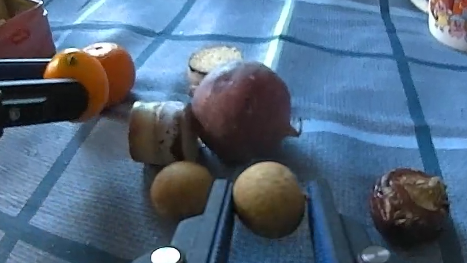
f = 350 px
Input: If the robot clears objects from left to right in the image, which does it pick first, the orange @ (71,64) or the brown-yellow round fruit @ (270,201)?
Output: the orange
Input: Sweeping the gripper from the image's right edge toward its left edge, which object does it meet first, the orange @ (71,64) or the brown-yellow round fruit @ (270,201)?
Output: the brown-yellow round fruit
Input: Going from the bottom of the image toward the top, which do you get to later: the brown-yellow round fruit @ (270,201) or the orange @ (71,64)?
Output: the orange
